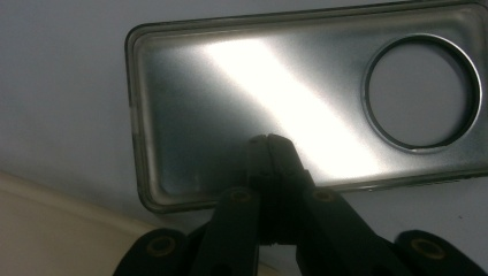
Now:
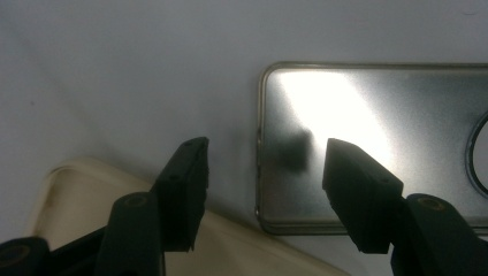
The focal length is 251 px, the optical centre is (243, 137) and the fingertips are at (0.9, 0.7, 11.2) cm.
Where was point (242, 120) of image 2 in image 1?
[120, 97]
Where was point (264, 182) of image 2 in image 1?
[142, 151]
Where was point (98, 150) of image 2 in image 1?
out of view
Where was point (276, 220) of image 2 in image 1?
[166, 197]
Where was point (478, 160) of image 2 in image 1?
[376, 106]
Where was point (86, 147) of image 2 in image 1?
out of view
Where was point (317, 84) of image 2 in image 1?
[196, 48]
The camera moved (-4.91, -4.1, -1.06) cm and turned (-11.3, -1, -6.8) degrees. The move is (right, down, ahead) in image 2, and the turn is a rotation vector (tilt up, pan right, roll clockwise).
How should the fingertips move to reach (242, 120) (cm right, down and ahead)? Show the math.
In image 1: (120, 97)
Lens distortion: small
Without the rotation = (120, 97) rotated by (11.3, 1, 6.8) degrees = (127, 29)
Shift in x = 127 − 242 = -115 px
Pixels from centre = 127 − 243 = -116 px
Depth = (focal length × move right − pixels from centre × move ahead) ÷ shift = (251 × (-4.91) − (-116) × (-1.06)) ÷ (-115) = (-1232.41 − 122.96) ÷ (-115) = -1355.37 ÷ (-115) = 11.8 cm
Right of the camera = (x − centre x) × depth ÷ focal length = (242 − 243) × 11.8 ÷ 251 = 0.0 cm
Down from the camera = (y − centre y) × depth ÷ focal length = (120 − 137) × 11.8 ÷ 251 = -0.8 cm
Offset = (right, down, depth) − fingertips = (0.0, -0.8, 11.8) − (0.9, 0.7, 11.2) = (-0.9, -1.5, 0.6) cm
Would the fingertips close on that exact spot? maybe
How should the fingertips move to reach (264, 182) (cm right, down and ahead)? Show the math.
In image 1: (142, 151)
Lens distortion: small
Without the rotation = (142, 151) rotated by (11.3, 1, 6.8) degrees = (148, 89)
Shift in x = 148 − 264 = -116 px
Pixels from centre = 148 − 243 = -95 px
Depth = (focal length × move right − pixels from centre × move ahead) ÷ shift = (251 × (-4.91) − (-95) × (-1.06)) ÷ (-116) = (-1232.41 − 100.7) ÷ (-116) = -1333.11 ÷ (-116) = 11.5 cm
Right of the camera = (x − centre x) × depth ÷ focal length = (264 − 243) × 11.5 ÷ 251 = 1.0 cm
Down from the camera = (y − centre y) × depth ÷ focal length = (182 − 137) × 11.5 ÷ 251 = 2.1 cm
Offset = (right, down, depth) − fingertips = (1.0, 2.1, 11.5) − (0.9, 0.7, 11.2) = (0.1, 1.4, 0.3) cm
Would the fingertips close on that exact spot? maybe
